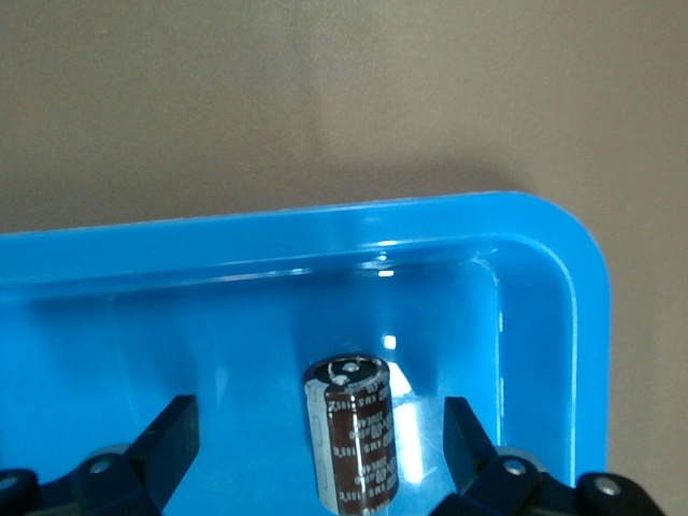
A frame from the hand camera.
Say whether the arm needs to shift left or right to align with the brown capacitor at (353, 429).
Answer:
The answer is right.
